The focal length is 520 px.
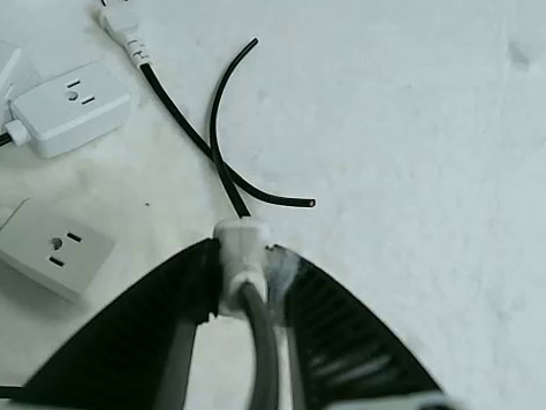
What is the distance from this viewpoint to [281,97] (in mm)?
289

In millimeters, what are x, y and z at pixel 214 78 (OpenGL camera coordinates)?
(-32, 70, -286)

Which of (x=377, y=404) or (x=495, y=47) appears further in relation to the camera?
(x=495, y=47)

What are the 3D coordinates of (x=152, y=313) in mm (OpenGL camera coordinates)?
(-25, -22, -108)

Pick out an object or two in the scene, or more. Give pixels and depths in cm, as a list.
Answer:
- nearby socket [53, 245]: 21.5 cm
- white plug [240, 238]: 13.0 cm

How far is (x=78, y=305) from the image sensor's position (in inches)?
8.86

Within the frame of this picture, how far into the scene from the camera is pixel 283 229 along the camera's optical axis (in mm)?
257

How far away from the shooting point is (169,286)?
11.7cm

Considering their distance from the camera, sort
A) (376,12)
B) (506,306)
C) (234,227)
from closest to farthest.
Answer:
(234,227) → (506,306) → (376,12)

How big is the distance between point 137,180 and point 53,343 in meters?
0.08

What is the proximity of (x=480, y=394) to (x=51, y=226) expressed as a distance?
0.20m

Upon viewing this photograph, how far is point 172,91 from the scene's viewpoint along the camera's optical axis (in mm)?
277

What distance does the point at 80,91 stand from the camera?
0.24 m

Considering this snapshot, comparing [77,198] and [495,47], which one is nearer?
[77,198]

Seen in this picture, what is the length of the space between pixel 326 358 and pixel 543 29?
13.51 inches

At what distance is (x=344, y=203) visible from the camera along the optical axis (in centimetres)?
26.9

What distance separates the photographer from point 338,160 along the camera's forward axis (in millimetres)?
279

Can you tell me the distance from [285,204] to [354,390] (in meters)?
0.18
